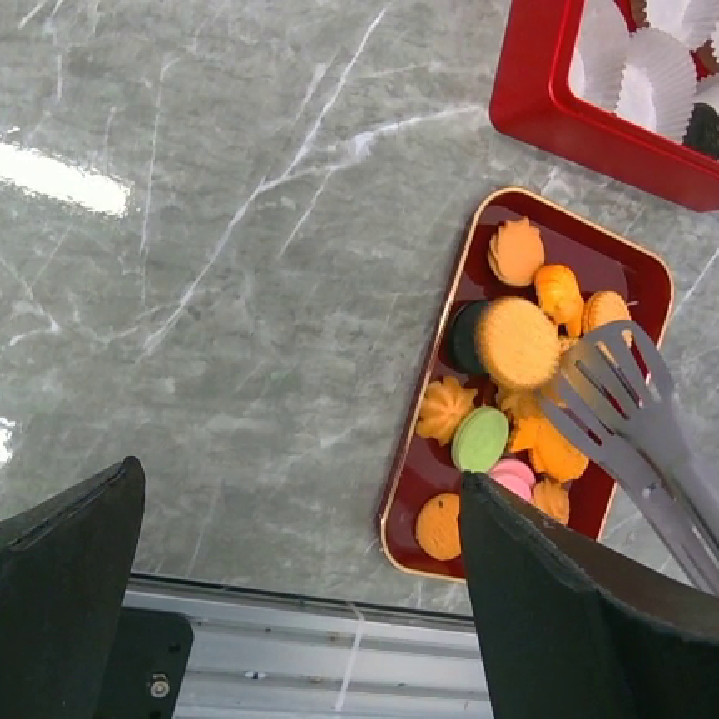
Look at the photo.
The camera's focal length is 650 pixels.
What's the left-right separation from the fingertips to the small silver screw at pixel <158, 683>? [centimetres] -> 8.8 to the left
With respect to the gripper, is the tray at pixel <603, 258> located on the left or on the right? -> right
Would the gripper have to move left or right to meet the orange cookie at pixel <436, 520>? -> right
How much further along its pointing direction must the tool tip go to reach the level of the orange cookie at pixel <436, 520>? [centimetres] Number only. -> 12.3
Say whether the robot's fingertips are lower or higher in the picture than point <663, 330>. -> lower
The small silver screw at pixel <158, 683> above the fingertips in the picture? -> no
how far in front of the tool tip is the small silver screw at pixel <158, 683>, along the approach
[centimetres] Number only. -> 2.7
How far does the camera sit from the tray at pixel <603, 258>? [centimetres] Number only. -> 43.2
